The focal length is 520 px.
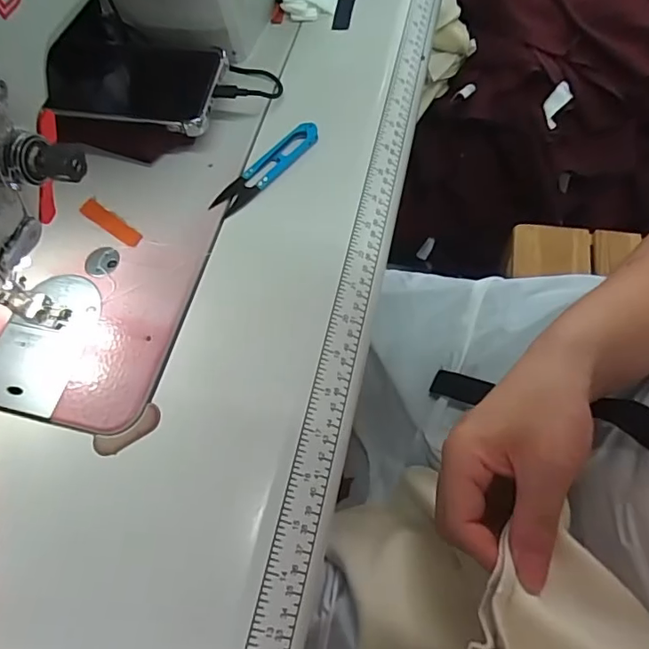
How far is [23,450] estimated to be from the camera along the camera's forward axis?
30.4cm

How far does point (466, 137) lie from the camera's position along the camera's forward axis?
73.4cm

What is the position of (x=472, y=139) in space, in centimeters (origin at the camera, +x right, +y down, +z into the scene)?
(20.7, -26.2, 73.3)

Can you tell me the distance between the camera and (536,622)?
27.1 cm

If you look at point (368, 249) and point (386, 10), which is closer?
point (368, 249)

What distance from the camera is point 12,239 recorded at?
0.861 ft

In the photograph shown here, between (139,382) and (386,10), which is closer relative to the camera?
(139,382)

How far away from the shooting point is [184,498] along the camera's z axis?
293mm

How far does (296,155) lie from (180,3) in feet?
0.55

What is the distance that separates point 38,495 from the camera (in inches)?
11.41

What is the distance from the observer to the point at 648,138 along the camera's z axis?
73.1cm

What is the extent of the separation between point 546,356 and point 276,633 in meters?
0.21

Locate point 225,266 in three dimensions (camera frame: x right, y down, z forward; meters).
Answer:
(-0.068, -0.040, 0.352)

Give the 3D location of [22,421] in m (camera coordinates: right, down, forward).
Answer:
(-0.184, 0.059, 0.312)

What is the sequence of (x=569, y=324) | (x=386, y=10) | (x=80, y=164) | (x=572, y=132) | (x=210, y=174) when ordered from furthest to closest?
(x=572, y=132) > (x=386, y=10) > (x=210, y=174) > (x=569, y=324) > (x=80, y=164)

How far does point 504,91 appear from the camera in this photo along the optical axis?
72.8cm

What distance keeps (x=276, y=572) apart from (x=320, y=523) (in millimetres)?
35

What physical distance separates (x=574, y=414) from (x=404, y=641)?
8.17 inches

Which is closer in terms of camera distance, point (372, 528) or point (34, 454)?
point (34, 454)

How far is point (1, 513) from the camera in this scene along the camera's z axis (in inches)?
11.18

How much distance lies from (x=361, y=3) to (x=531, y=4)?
0.45 metres

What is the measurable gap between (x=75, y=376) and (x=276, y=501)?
0.15 m

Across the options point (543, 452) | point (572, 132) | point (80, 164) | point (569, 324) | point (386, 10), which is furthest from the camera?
point (572, 132)
